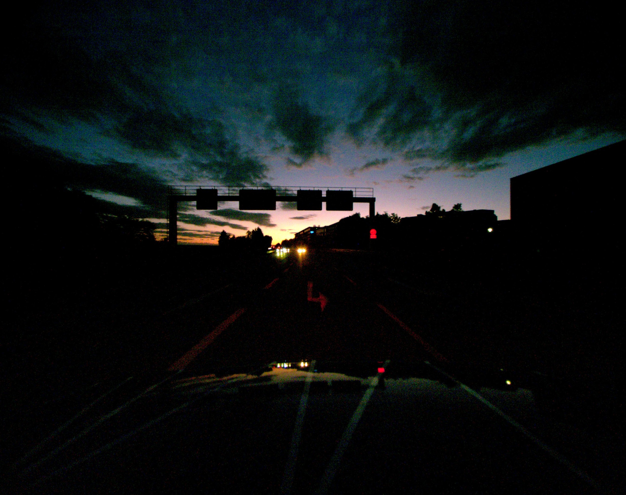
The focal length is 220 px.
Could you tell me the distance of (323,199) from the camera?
78.5 feet

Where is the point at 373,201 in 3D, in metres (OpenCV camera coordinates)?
(6.46, -5.27, 23.80)

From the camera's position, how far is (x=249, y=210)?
79.2ft

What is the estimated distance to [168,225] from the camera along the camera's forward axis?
22.9m

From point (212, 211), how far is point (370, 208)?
17192 millimetres

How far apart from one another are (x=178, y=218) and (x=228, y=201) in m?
5.88

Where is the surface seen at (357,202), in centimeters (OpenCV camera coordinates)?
(478, -518, 2429)

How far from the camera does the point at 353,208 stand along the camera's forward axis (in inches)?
977

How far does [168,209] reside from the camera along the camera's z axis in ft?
75.6

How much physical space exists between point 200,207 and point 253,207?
574 centimetres

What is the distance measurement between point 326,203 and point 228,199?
10478mm

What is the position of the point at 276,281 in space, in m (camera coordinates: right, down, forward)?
(-1.94, 1.62, 11.33)

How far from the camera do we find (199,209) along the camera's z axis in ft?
78.6

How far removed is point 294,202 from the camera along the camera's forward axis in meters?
23.9

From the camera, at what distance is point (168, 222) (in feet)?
74.8

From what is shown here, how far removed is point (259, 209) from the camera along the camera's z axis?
24.2 m
